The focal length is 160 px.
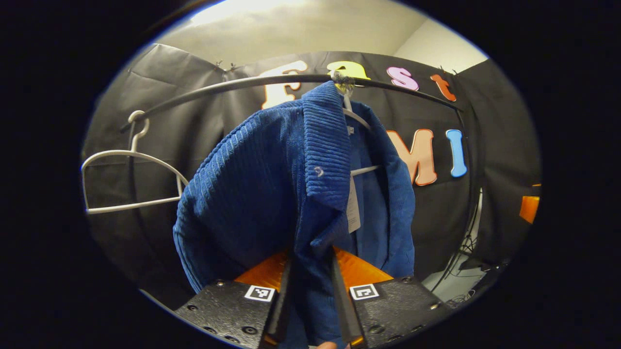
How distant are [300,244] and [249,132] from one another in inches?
3.97

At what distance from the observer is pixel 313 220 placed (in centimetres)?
11.1

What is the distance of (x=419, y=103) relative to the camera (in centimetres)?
56.4

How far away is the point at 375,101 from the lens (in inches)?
22.47

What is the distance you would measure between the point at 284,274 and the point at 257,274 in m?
0.019

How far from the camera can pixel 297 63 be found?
0.589 m

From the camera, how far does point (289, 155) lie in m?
0.105

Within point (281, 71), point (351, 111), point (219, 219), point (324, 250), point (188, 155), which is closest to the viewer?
point (219, 219)

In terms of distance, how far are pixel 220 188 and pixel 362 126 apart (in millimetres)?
202

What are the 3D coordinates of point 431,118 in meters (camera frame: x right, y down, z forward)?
(0.624, -0.349, 0.557)

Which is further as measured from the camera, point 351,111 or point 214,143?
point 214,143

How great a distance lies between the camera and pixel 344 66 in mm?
580

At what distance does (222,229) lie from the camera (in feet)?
0.309

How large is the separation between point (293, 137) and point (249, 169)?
0.130ft

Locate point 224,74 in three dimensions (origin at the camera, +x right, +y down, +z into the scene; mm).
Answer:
(-511, -706, 625)

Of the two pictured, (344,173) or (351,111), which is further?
(351,111)

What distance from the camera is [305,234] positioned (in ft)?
0.366

